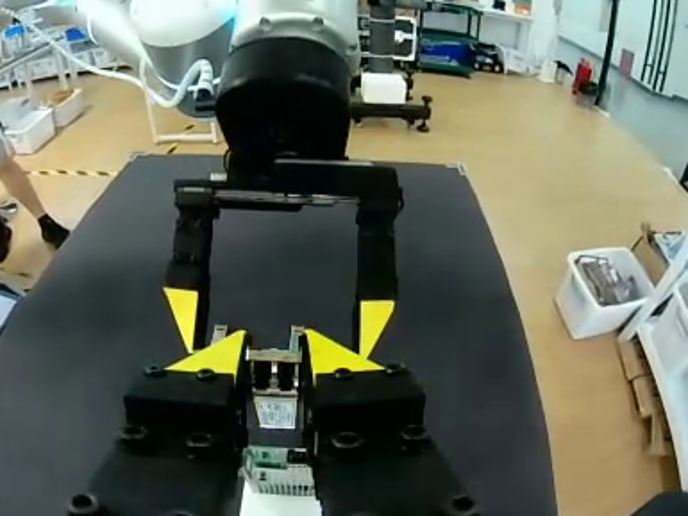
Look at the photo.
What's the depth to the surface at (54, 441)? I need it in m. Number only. 0.28
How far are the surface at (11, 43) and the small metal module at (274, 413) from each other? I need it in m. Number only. 3.82
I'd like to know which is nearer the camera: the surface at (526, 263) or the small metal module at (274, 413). small metal module at (274, 413)
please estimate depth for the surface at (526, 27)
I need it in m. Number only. 3.10
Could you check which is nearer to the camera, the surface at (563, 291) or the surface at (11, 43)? surface at (563, 291)
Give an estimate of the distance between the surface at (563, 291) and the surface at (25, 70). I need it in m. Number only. 4.65
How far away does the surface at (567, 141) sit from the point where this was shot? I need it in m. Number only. 2.36
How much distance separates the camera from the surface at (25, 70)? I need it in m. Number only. 2.43
